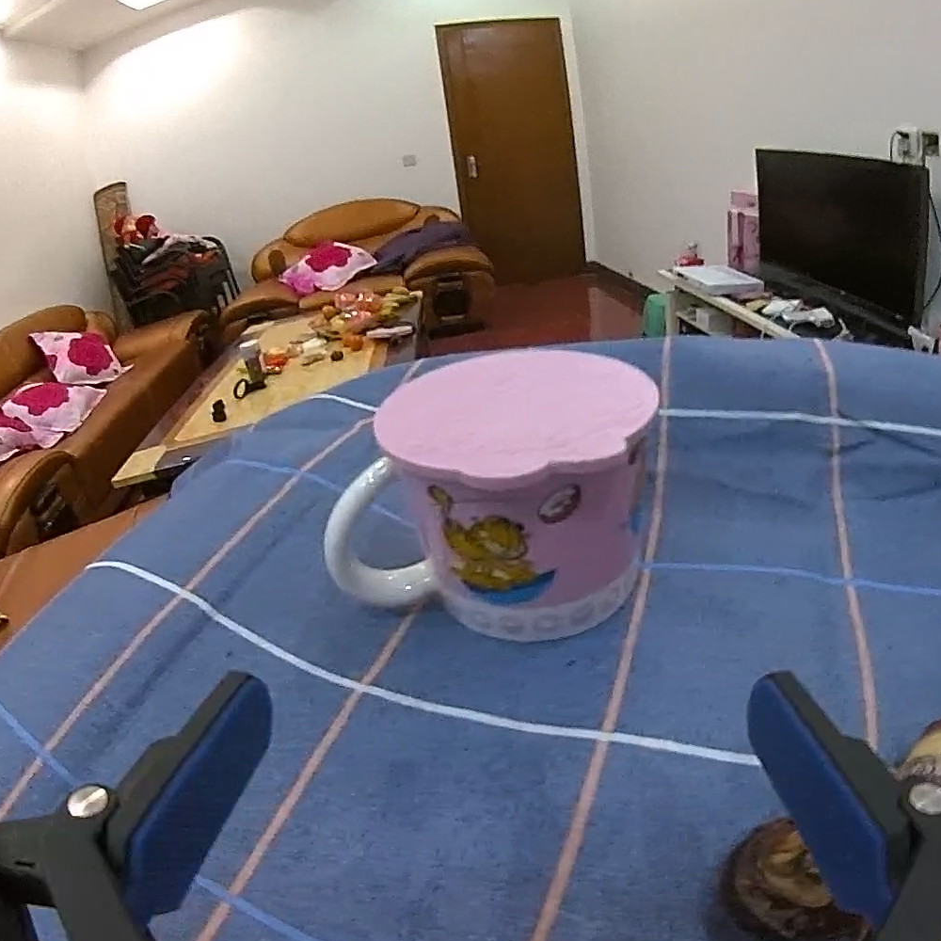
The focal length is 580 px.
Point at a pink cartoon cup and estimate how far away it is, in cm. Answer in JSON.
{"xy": [516, 454], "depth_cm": 17.1}
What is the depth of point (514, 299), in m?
3.682
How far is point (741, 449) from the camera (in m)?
0.268
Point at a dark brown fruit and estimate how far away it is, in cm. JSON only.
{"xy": [772, 887], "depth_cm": 10.7}
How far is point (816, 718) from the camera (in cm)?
8.4
